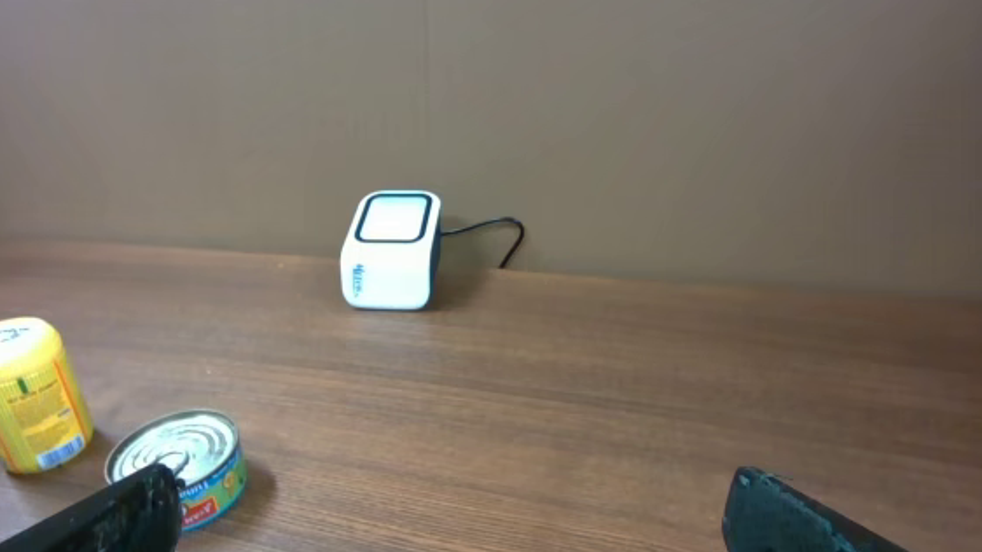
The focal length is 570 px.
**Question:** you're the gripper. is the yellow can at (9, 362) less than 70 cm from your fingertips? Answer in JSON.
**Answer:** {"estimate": true}

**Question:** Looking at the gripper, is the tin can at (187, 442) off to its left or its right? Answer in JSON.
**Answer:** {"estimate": "left"}

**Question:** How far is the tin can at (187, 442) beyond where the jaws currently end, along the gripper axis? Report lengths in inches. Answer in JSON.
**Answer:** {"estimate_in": 7.7}

